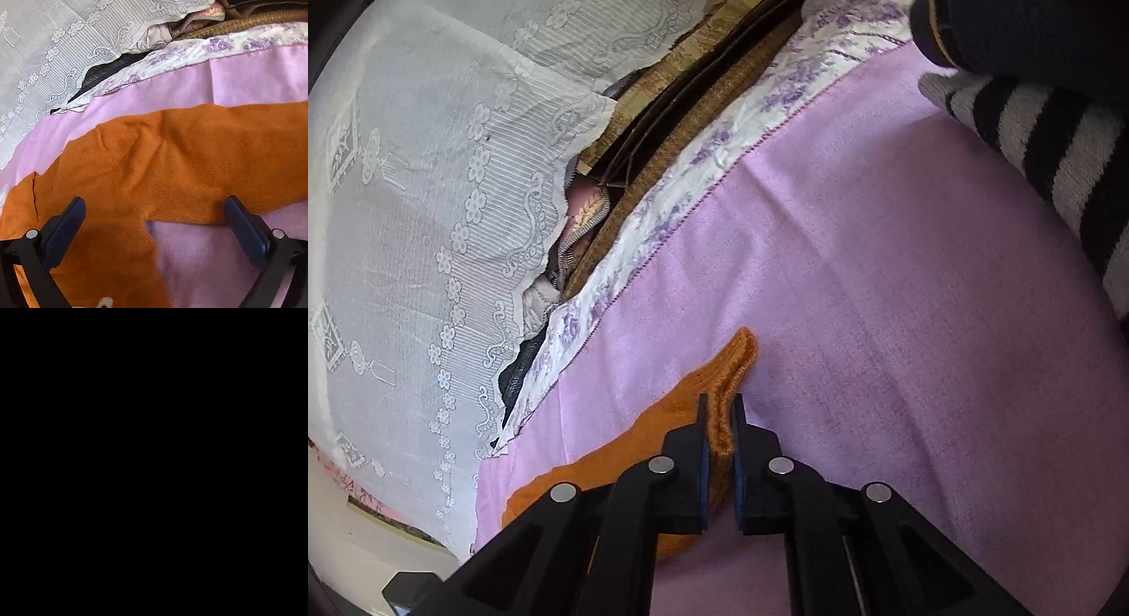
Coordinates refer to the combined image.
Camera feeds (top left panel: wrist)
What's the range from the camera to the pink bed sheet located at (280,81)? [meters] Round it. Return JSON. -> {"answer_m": 0.13}
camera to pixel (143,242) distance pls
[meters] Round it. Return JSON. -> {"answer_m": 0.11}
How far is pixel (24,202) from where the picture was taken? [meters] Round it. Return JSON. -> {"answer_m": 0.21}
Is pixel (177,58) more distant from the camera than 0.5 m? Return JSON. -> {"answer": false}
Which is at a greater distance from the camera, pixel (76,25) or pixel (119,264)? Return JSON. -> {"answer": "pixel (76,25)"}
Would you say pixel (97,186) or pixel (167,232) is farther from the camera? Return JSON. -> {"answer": "pixel (97,186)"}
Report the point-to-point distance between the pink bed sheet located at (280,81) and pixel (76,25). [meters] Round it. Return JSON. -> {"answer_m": 0.49}
